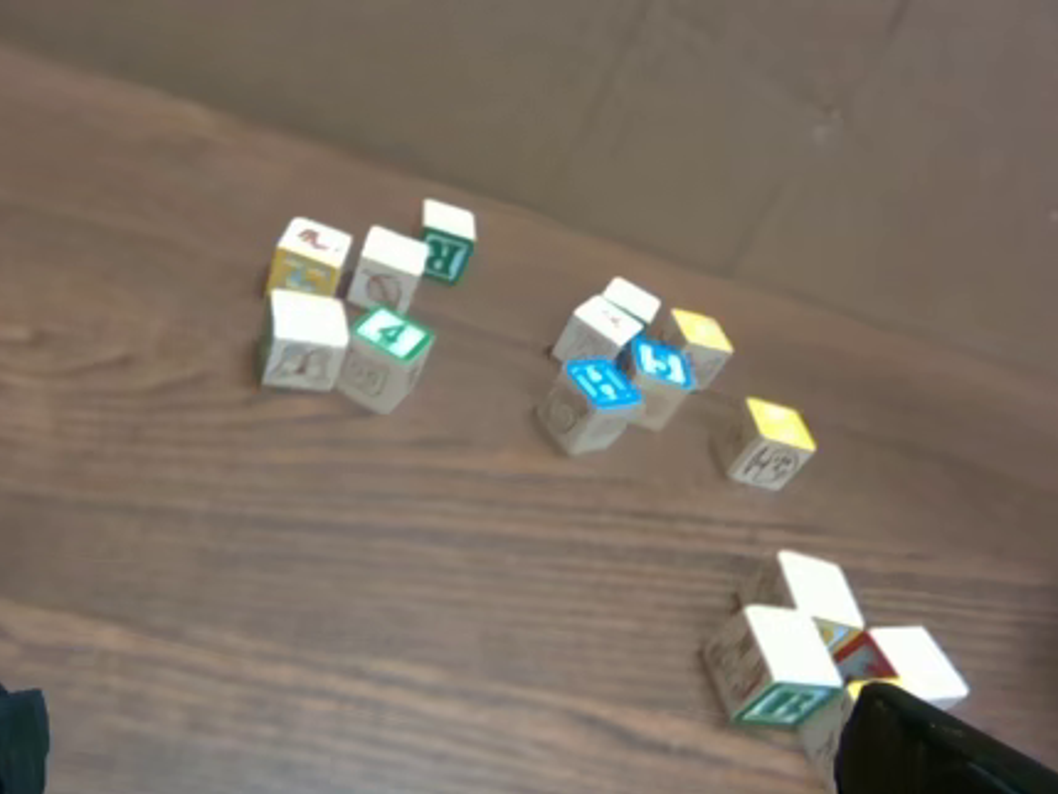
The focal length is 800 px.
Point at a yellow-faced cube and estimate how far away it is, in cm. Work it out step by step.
Location: (314, 245)
Endpoints: (277, 253), (341, 271)
Size in the image = √((341 − 277)² + (271 − 253)²) = 66 px
Physical size ≈ 3.0 cm
Distance = focal length × physical size ÷ size in the image = 800 × 3.0 ÷ 66 = 36.4 cm
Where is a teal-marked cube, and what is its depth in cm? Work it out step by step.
Location: (445, 220)
Endpoints: (448, 205), (448, 282)
Size in the image = 282 − 205 = 77 px
Physical size ≈ 4.1 cm
Distance = focal length × physical size ÷ size in the image = 800 × 4.1 ÷ 77 = 42.6 cm
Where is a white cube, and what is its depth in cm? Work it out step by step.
Location: (307, 321)
Endpoints: (298, 388), (312, 295)
Size in the image = √((312 − 298)² + (388 − 295)²) = 94 px
Physical size ≈ 3.9 cm
Distance = focal length × physical size ÷ size in the image = 800 × 3.9 ÷ 94 = 33.2 cm
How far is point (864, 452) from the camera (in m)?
0.463
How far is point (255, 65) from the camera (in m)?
0.506
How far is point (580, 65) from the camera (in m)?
0.498
